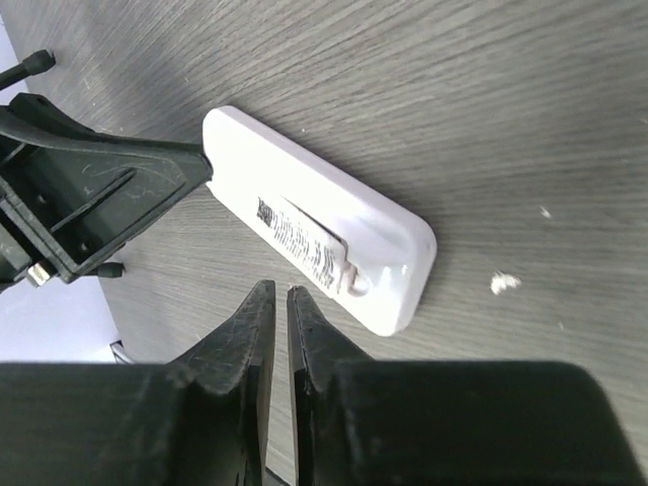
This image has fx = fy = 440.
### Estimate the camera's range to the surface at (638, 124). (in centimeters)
about 10.4 centimeters

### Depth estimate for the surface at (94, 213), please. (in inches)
about 8.1 inches

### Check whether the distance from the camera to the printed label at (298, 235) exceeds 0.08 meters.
yes

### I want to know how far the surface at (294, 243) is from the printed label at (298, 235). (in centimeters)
about 0.5 centimeters

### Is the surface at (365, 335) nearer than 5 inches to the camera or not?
no

